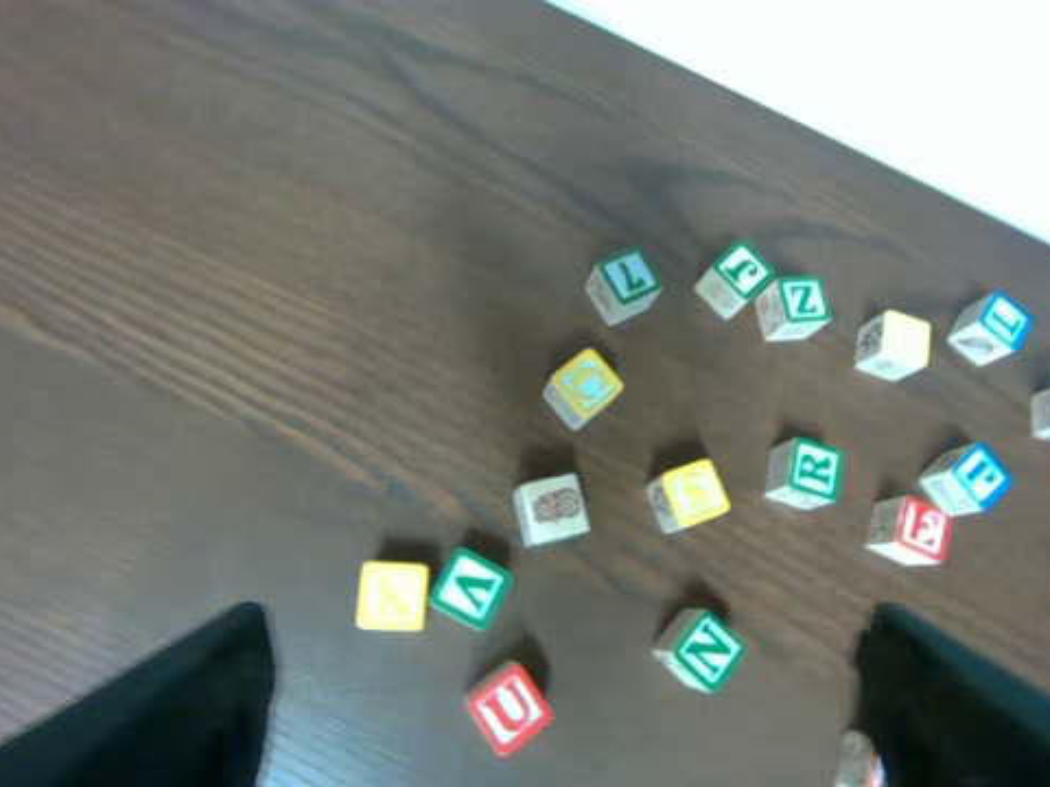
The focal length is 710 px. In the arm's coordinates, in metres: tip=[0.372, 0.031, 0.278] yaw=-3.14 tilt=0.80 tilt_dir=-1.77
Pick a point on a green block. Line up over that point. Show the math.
Green block: at (475, 580)
Where the gripper would land: (441, 635)
Gap right in the picture ≈ 0.013 m
Gap up in the picture ≈ 0.026 m
Picture right, in the arm's axes = (cos(yaw), sin(yaw)) = (cos(-3.14), sin(-3.14)) = (-1.000, -0.002)
Picture up, in the arm's axes = (-sin(yaw), cos(yaw)) = (0.002, -1.000)
Move = gap right × picture right + gap up × picture up = 0.013 × (-1.000, -0.002) + 0.026 × (0.002, -1.000) = (-0.013, -0.026) m
Goal = tip + move = (0.372, 0.031) + (-0.013, -0.026) = (0.359, 0.005) m
Distance to move = √((-0.013)² + (-0.026)²) = 0.029 m
Lined up before moving (within 0.02 m)? 0.029 ≥ 0.02, so no
